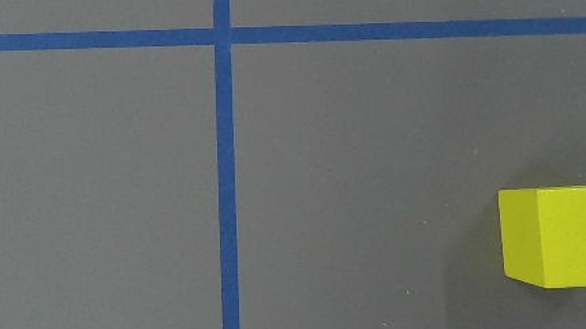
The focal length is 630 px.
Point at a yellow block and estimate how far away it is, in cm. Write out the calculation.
Location: (571, 236)
Endpoints: (568, 186), (572, 287)
Span in pixels = sqrt((572 - 568)^2 + (287 - 186)^2) = 101 px
Actual span: about 5.1 cm
Distance from the camera = focal length * actual span / span in pixels = 630 * 5.1 / 101 = 31.8 cm
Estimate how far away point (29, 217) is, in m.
0.369
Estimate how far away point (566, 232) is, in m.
0.321
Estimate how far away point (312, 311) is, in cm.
36.6
